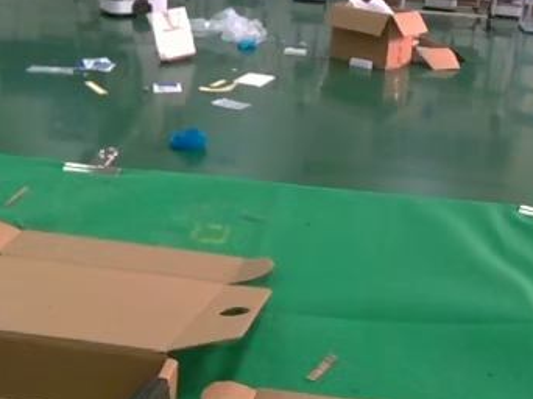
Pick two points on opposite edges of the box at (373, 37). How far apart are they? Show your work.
Physical size ≈ 60.9 cm
Endpoints: (333, 33), (413, 42)
Apparent size = √((413 - 333)² + (42 - 33)²) = 81 px
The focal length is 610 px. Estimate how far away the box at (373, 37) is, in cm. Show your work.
Depth = focal length · physical size / apparent size = 610 · 60.9 / 81 = 458.6 cm
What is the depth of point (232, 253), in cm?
64.1
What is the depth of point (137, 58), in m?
4.171
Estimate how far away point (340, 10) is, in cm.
438.0
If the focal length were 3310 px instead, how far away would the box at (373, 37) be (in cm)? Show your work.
Depth = focal length · physical size / apparent size = 3310 · 60.9 / 81 = 2488.6 cm
